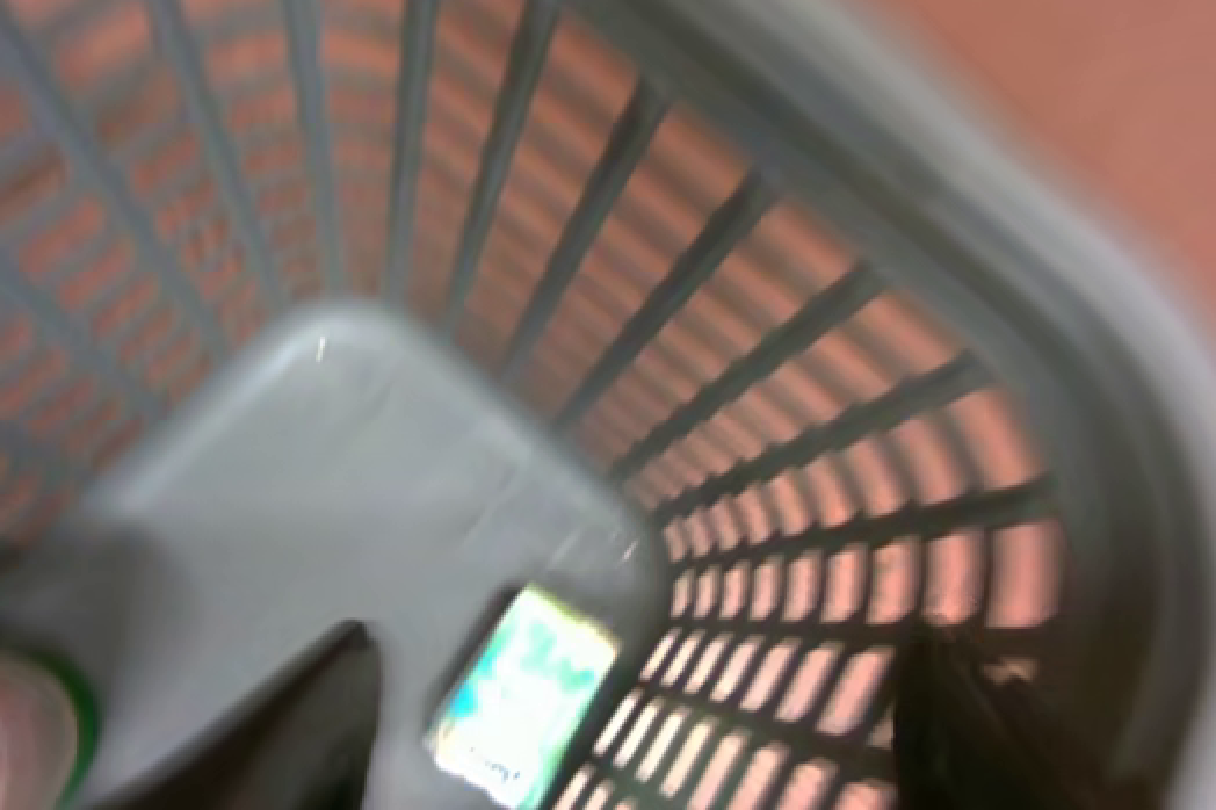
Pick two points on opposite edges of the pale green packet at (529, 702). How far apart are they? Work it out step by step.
Physical size ≈ 5.2 cm
Endpoints: (472, 666), (574, 730)
Size in the image = √((574 − 472)² + (730 − 666)²) = 120 px
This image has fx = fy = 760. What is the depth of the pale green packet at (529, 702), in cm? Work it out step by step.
Depth = focal length × physical size / size in the image = 760 × 5.2 / 120 = 32.9 cm
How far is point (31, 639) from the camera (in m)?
0.295
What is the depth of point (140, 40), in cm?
18.8
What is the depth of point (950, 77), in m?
0.514
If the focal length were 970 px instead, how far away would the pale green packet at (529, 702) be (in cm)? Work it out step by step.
Depth = focal length × physical size / size in the image = 970 × 5.2 / 120 = 42.0 cm
